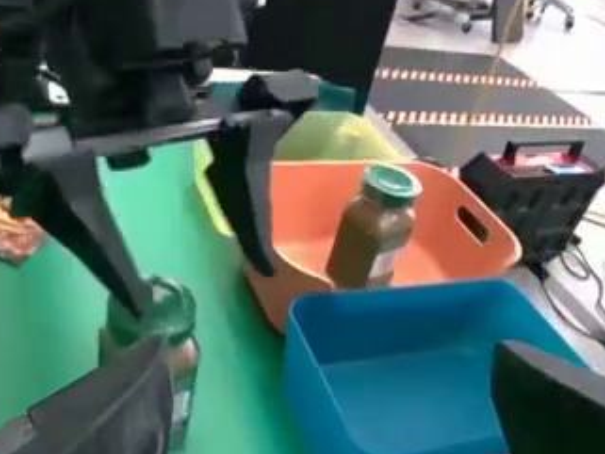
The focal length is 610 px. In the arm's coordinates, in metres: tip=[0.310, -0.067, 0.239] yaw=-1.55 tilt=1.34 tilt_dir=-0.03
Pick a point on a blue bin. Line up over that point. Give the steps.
Blue bin: pixel (389, 347)
Going straight down, the gripper lands: below the image
Error right in the image ≈ 0.113 m
Error up in the image ≈ 0.259 m
Image right, in the arm's axes = (cos(yaw), sin(yaw)) = (cos(-1.55), sin(-1.55)) = (0.021, -1.000)
Image up, in the arm's axes = (-sin(yaw), cos(yaw)) = (1.000, 0.021)
Move = error right × image right + error up × image up = 0.113 × (0.021, -1.000) + 0.259 × (1.000, 0.021) = (0.261, -0.108) m
Target = tip + move = (0.310, -0.067) + (0.261, -0.108) = (0.571, -0.175) m
Distance to move = √(0.261² + (-0.108)²) = 0.282 m
Lined up before moving (within 0.02 m)? 0.282 ≥ 0.02, so no
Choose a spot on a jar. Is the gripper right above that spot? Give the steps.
Jar: pixel (376, 227)
Going straight down, the gripper lands: below the image
Error right in the image ≈ 0.092 m
Error up in the image ≈ 0.314 m
Image right, in the arm's axes = (cos(yaw), sin(yaw)) = (cos(-1.55), sin(-1.55)) = (0.021, -1.000)
Image up, in the arm's axes = (-sin(yaw), cos(yaw)) = (1.000, 0.021)
Move = error right × image right + error up × image up = 0.092 × (0.021, -1.000) + 0.314 × (1.000, 0.021) = (0.316, -0.085) m
Target = tip + move = (0.310, -0.067) + (0.316, -0.085) = (0.626, -0.152) m
Distance to move = √(0.316² + (-0.085)²) = 0.327 m
Lined up (within 0.02 m)? 0.327 ≥ 0.02, so no
